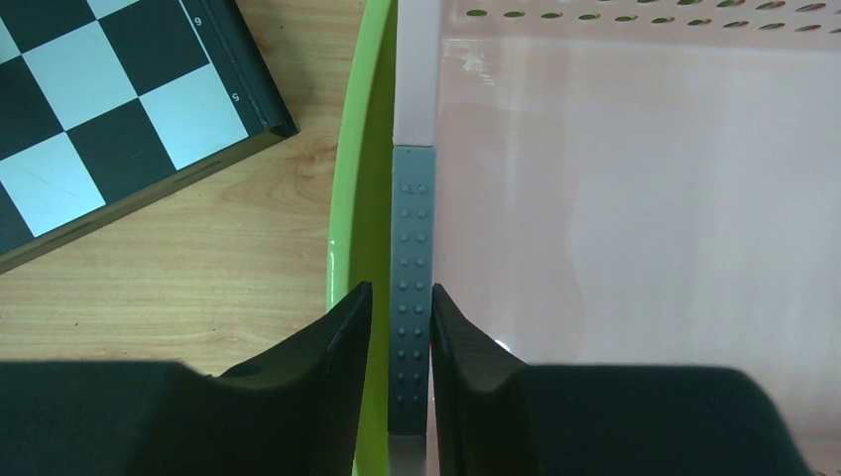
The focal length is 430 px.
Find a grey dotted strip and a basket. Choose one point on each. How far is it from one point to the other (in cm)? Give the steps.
Grey dotted strip: pixel (413, 166), depth ≈ 10.8 cm
Basket: pixel (638, 198), depth ≈ 20.0 cm
Gap across the image ≈ 10.5 cm
Depth gap = 20.0 − 10.8 = 9.2 cm
Distance = √(gap across the image² + depth gap²) = √(10.5² + 9.2²) = 14.0 cm
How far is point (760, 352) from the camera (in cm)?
21.0
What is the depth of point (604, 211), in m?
0.200
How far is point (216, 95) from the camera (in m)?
0.187
